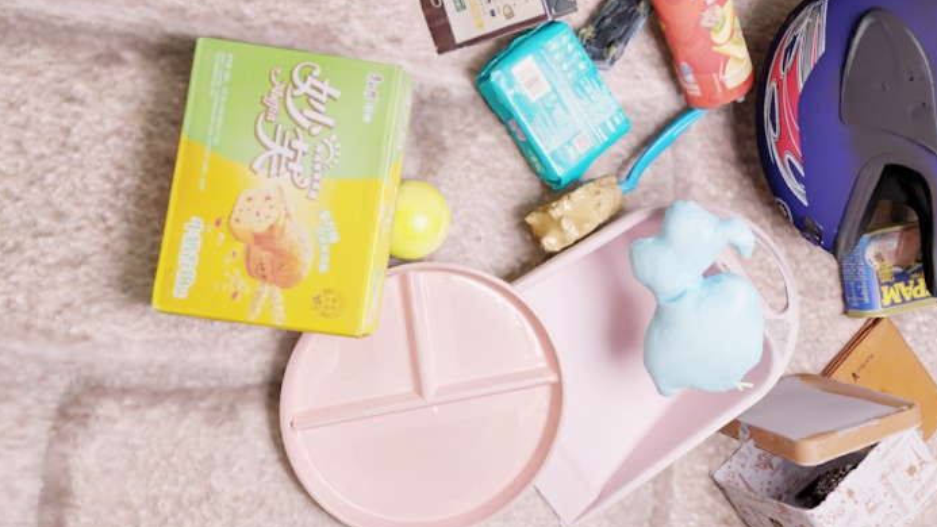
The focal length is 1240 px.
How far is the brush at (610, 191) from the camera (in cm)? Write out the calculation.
Opposite edges: (530, 229), (707, 112)
Actual size across the line of sight ≈ 18.9 cm
Size in pixels = √((707 − 530)² + (229 − 112)²) = 212 px
Distance from the camera = focal length × actual size / size in pixels = 1240 × 18.9 / 212 = 110.5 cm
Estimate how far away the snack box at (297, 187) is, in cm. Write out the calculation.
Opposite edges: (303, 53), (263, 326)
Actual size across the line of sight ≈ 21.0 cm
Size in pixels = √((303 − 263)² + (326 − 53)²) = 276 px
Distance from the camera = focal length × actual size / size in pixels = 1240 × 21.0 / 276 = 94.3 cm
